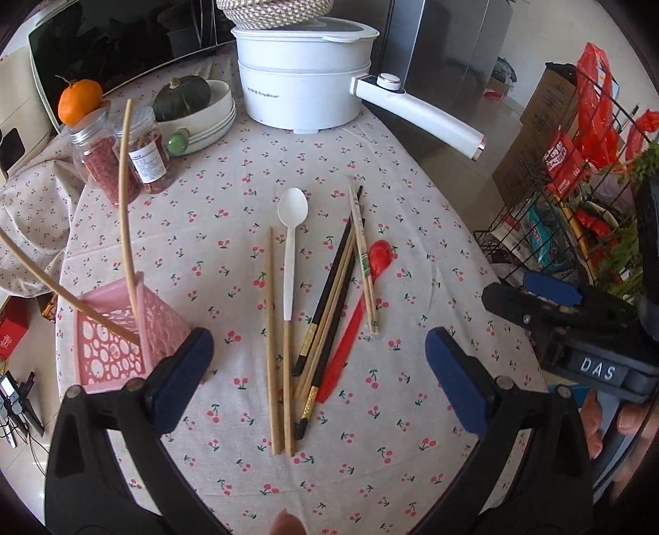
### Quick check: how far is the squash @ (x=194, y=107) from the white electric pot @ (x=305, y=91), in millimetres? Answer in JSON.
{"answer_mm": 170}

### Quick check: how far is the white spoon @ (x=290, y=247) from the red spoon @ (x=373, y=264), in millimetres? Answer in JSON.
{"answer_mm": 91}

### Quick check: how far is the cherry-print tablecloth @ (x=412, y=247) from the long handle @ (x=420, y=111), in millimetres? Answer in JSON.
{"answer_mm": 188}

### Quick check: how far is point (x=363, y=162) from point (x=314, y=252), in millimetres? Answer in JSON.
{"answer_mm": 176}

### Quick check: how far is point (x=170, y=391) from point (x=491, y=256), in millimetres? Answer in JSON.
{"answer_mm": 518}

